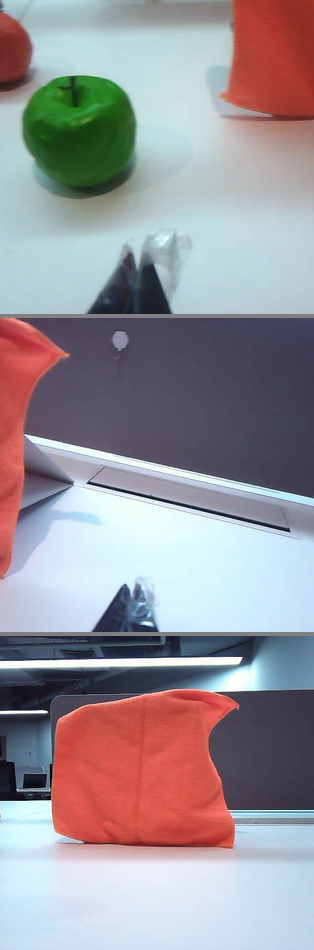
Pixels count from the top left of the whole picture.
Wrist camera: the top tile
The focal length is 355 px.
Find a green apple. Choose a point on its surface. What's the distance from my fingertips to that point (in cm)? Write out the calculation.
Where the fingertips would meet: at (136, 269), depth ≈ 9.5 cm
Green apple: at (79, 129), depth ≈ 22.7 cm
Forward = object depth − fingertip depth = 22.7 − 9.5 = 13.2 cm
Right of the fingertips ≈ -4.9 cm
Down from the fingertips ≈ -3.6 cm
Straight-line distance = √(forward² + right² + down²) = √(13.2² + (-4.9)² + (-3.6)²) = 14.5 cm
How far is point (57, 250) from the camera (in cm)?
23.0
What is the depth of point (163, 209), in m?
0.255
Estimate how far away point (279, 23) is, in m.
0.285
